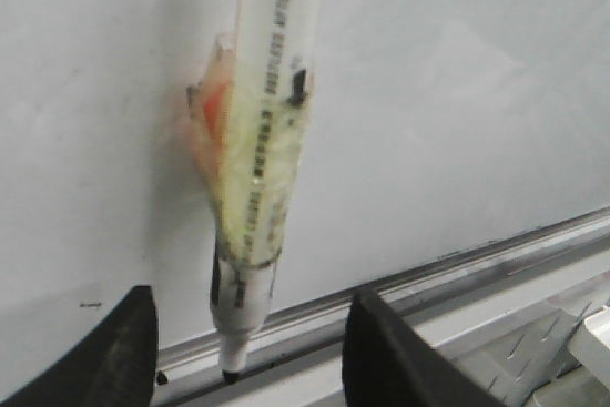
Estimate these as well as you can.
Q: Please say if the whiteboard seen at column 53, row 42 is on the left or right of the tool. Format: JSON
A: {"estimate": "left"}
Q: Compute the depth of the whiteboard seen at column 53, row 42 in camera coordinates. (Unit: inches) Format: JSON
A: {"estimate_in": 3.4}
